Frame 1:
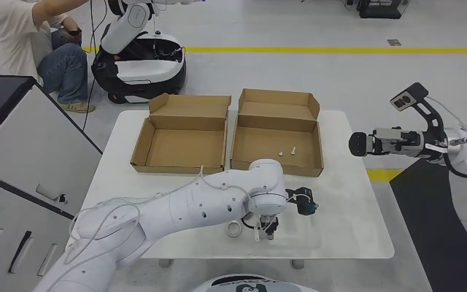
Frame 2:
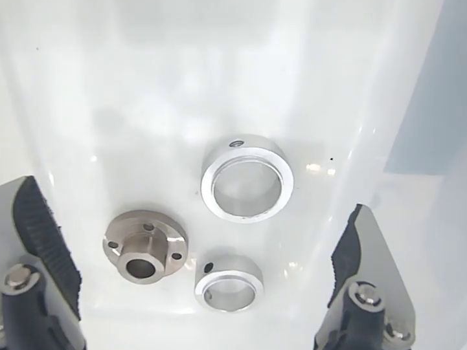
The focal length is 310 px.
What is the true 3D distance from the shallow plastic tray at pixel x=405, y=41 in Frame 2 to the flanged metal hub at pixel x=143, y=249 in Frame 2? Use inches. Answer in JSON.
{"value_in": 6.6}
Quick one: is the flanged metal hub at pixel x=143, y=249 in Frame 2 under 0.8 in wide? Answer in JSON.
{"value": false}
